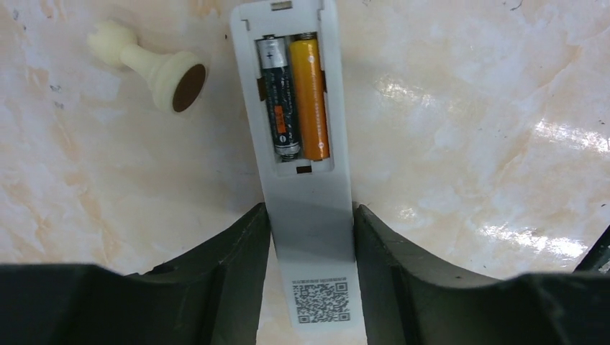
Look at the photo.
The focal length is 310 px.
does the camera sit more than 330 millimetres from point (3, 175)
No.
What depth would a depth sensor at the camera report for point (293, 288)? In millimeters, please. Answer in a sentence.
Its depth is about 142 millimetres.
Checking: how far is point (570, 187) from point (152, 195)? In millimeters, please. Tell me briefly.
About 199 millimetres apart.
How far from point (270, 232) is point (440, 149)? In millimeters, please. Answer in a sentence.
I get 85 millimetres.
is point (270, 232) closer than 90 millimetres to the camera
No.
How far does point (125, 112) lie from the point of view of this shot? In millimeters, please. Tell me briefly.
Roughly 133 millimetres from the viewpoint.
